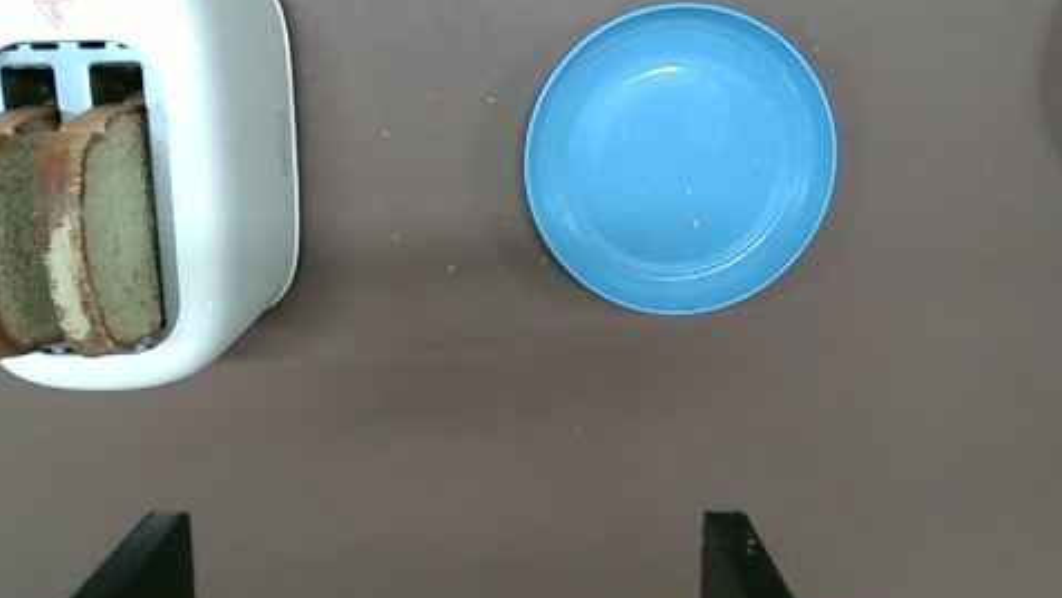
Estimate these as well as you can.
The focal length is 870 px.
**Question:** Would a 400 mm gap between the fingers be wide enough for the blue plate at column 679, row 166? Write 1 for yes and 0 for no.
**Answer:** 1

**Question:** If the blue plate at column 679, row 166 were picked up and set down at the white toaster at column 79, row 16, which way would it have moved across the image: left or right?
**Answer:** left

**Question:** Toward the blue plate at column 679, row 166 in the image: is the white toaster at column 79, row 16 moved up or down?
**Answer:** down

